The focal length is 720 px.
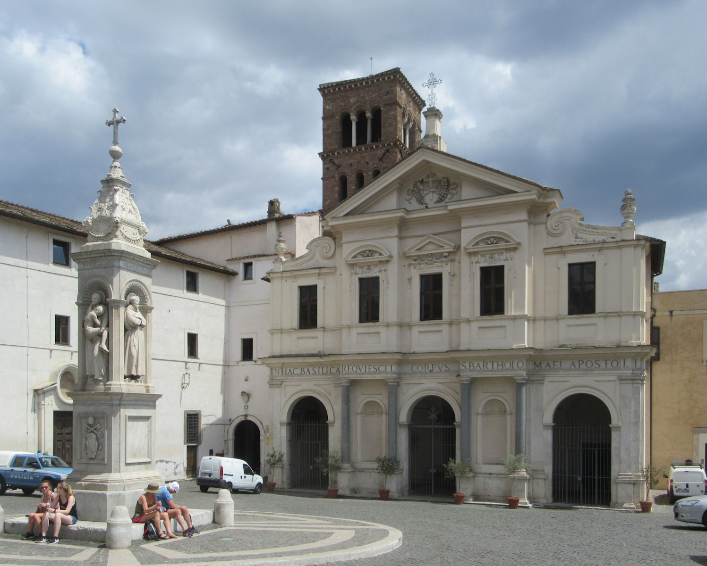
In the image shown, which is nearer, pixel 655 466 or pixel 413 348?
pixel 413 348

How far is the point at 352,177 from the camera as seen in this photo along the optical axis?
4234 cm

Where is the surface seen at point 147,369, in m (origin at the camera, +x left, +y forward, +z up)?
(4.01, 14.06, -1.67)

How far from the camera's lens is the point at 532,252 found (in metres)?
23.8

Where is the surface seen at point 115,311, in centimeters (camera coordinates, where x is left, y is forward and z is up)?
(446, 1355, -53)

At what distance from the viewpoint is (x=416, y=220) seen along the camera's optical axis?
25.6 metres

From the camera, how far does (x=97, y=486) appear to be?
42.0ft

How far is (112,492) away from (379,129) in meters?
33.4

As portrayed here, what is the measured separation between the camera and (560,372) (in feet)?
75.3

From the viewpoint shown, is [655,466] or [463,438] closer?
[463,438]

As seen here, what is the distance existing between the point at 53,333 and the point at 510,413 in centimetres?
1575

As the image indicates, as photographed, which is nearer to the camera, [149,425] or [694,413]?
[149,425]

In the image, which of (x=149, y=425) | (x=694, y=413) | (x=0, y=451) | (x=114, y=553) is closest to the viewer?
(x=114, y=553)

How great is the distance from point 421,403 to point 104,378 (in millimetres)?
17386

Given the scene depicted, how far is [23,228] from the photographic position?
24.6 m

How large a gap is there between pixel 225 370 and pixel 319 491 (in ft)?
29.8

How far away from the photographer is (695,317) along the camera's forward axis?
3052 cm

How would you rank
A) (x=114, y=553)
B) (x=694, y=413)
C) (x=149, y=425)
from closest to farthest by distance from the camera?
(x=114, y=553)
(x=149, y=425)
(x=694, y=413)

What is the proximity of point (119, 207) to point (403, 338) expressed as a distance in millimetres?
13378

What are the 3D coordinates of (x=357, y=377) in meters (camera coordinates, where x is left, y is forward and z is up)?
(-0.15, 25.48, -3.33)

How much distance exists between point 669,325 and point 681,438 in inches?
187

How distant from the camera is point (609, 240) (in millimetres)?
22891

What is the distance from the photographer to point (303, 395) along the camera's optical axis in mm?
27016
